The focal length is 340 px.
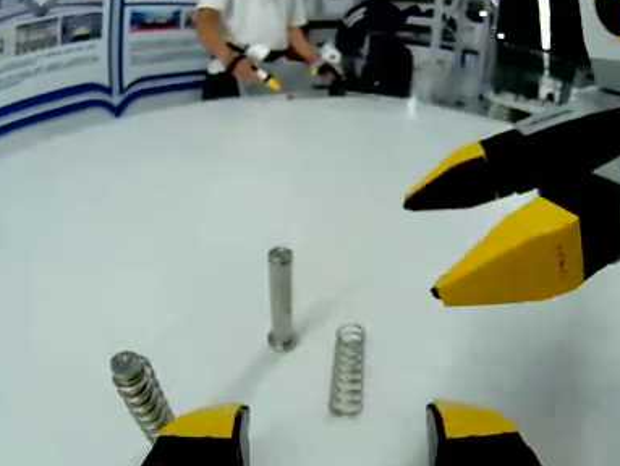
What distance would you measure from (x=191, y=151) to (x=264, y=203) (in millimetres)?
247

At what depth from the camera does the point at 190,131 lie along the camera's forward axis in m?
0.660

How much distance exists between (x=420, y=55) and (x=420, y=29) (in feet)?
2.756

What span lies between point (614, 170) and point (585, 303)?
19.9cm

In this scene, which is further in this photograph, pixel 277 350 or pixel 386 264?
pixel 386 264

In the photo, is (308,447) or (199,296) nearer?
(308,447)

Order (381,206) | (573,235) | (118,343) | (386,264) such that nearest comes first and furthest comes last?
(573,235) < (118,343) < (386,264) < (381,206)

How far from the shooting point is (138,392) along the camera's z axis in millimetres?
97

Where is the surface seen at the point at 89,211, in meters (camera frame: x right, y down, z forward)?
(-0.246, -0.026, 0.326)

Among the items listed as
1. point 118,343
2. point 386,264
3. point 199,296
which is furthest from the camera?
point 386,264

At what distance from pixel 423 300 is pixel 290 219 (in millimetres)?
149

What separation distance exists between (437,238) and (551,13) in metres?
5.045

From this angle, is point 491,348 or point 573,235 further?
point 491,348

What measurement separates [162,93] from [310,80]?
1.152 metres

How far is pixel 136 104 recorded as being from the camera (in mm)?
1950

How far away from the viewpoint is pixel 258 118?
0.784 meters

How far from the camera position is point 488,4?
248.8cm

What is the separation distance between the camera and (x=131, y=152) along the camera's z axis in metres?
0.527

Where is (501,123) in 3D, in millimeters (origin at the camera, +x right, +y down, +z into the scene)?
(768, -453, 1189)

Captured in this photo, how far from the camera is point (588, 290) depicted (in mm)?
226

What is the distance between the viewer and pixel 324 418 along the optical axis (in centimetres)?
14.1

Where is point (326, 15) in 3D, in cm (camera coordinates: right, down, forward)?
(9.9, -168.2, 226.4)

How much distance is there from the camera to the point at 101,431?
4.74 inches
